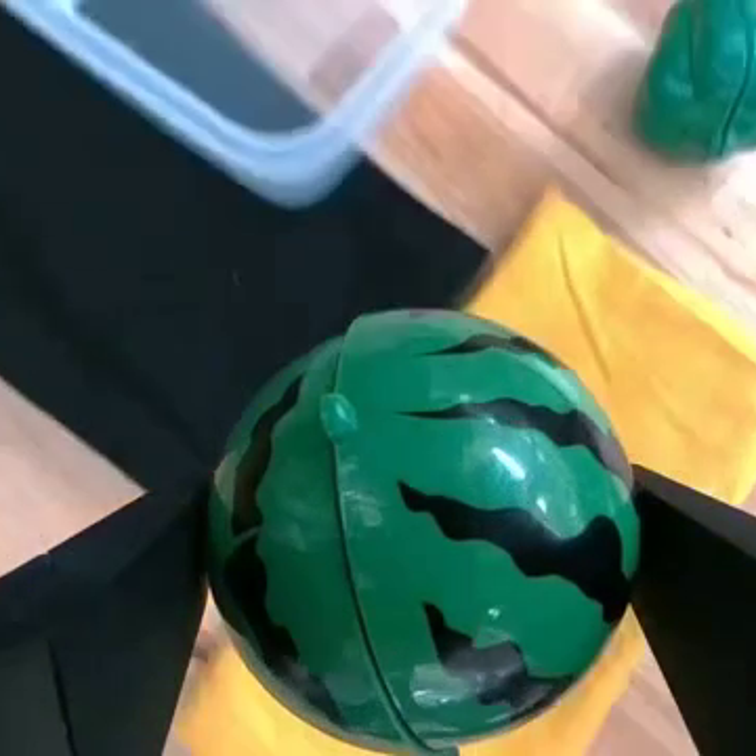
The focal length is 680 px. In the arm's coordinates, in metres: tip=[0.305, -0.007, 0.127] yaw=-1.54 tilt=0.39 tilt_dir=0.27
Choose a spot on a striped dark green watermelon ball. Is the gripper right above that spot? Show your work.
Striped dark green watermelon ball: pixel (418, 551)
Going straight down, the gripper lands at: (422, 494)
Gap right in the picture ≈ 0.000 m
Gap up in the picture ≈ -0.001 m
Picture right, in the arm's axes = (cos(yaw), sin(yaw)) = (cos(-1.54), sin(-1.54)) = (0.031, -1.000)
Picture up, in the arm's axes = (-sin(yaw), cos(yaw)) = (1.000, 0.031)
Move = gap right × picture right + gap up × picture up = 0.000 × (0.031, -1.000) + (-0.001) × (1.000, 0.031) = (-0.001, 0.000) m
Goal = tip + move = (0.305, -0.007) + (-0.001, 0.000) = (0.304, -0.007) m
Length of the move = √((-0.001)² + 0.000²) = 0.001 m
Lined up (within 0.02 m)? 0.001 < 0.02, so yes
